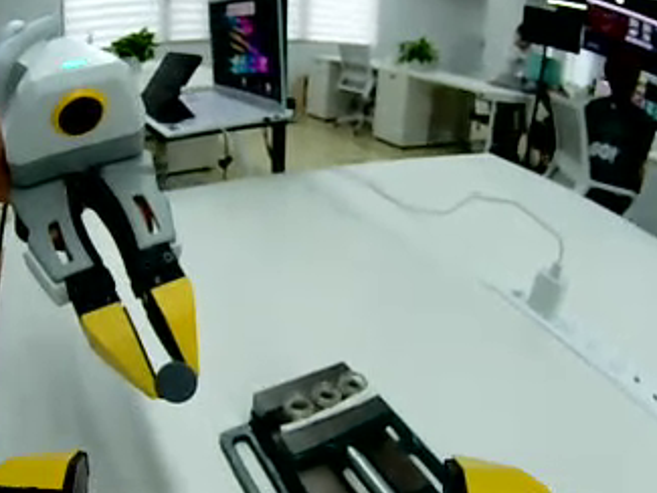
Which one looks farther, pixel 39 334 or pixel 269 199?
pixel 269 199

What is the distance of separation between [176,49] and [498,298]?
14.604ft

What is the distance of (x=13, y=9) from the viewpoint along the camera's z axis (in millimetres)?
2807

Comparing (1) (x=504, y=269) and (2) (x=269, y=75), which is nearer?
(1) (x=504, y=269)

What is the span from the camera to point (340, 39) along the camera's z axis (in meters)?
4.714

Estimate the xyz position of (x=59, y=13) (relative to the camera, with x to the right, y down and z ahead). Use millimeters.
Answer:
(-2489, -2332, 3107)

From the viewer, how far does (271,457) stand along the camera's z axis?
0.901 feet

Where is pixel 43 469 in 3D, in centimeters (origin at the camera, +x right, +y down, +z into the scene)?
(-6.4, 5.3, 7.4)

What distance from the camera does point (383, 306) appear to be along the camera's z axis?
18.59 inches

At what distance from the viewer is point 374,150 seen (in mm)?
3688

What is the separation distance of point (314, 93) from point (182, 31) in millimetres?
1581

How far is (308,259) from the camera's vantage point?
542 millimetres

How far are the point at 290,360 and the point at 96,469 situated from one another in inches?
7.70

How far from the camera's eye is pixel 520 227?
2.343 ft

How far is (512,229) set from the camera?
0.704 metres

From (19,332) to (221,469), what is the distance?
264 mm

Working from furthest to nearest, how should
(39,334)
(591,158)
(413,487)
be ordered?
(591,158), (39,334), (413,487)

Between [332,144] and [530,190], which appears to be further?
[332,144]

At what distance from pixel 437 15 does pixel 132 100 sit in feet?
20.089

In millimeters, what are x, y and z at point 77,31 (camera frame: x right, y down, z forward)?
(-2377, -2188, 3325)

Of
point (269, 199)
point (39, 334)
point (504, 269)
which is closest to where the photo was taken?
point (39, 334)

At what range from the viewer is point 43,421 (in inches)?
10.54

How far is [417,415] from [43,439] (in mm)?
305
